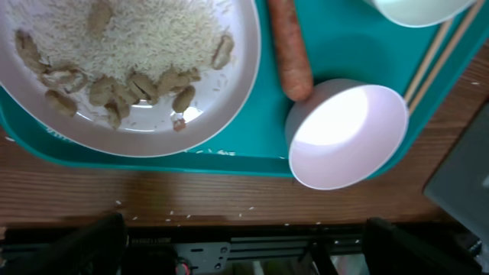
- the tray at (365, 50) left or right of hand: right
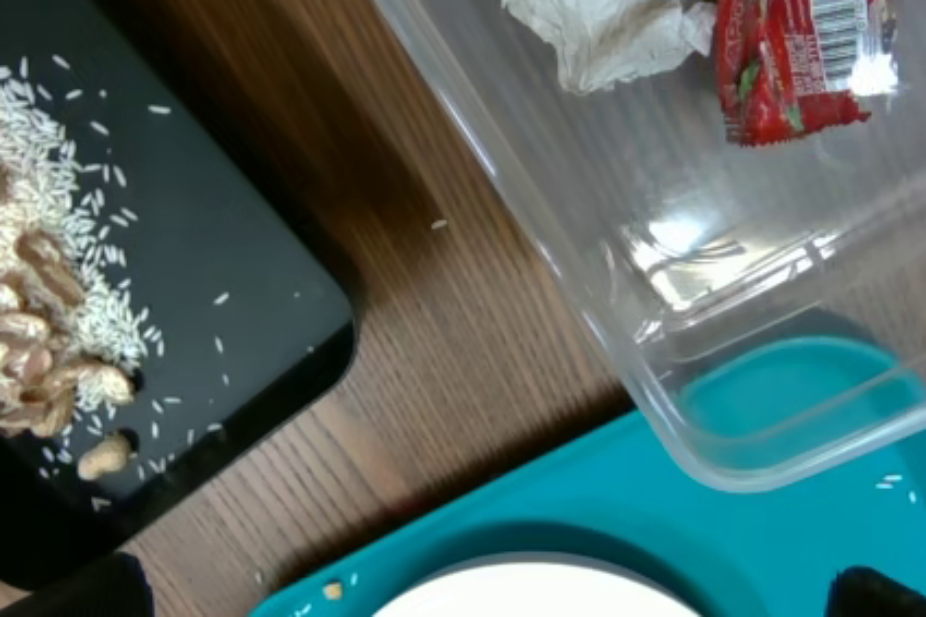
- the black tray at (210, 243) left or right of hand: left
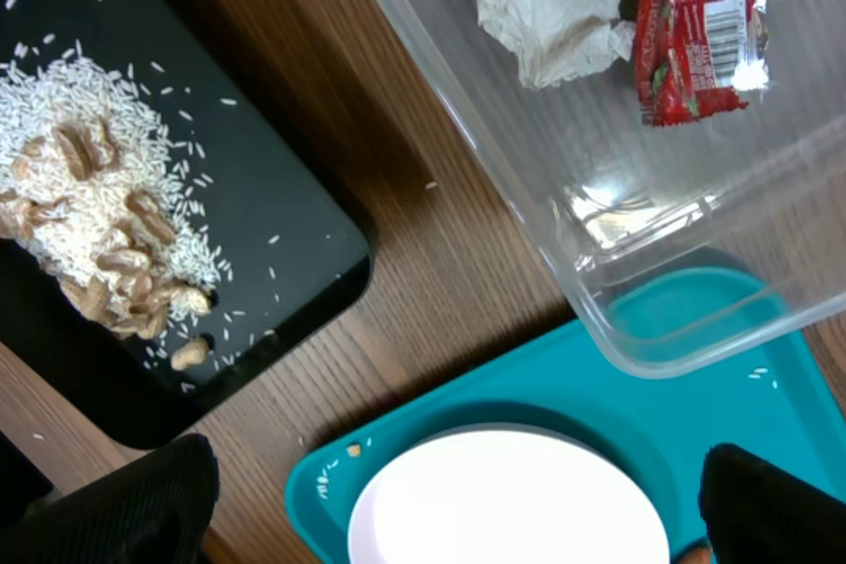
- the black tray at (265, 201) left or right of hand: left
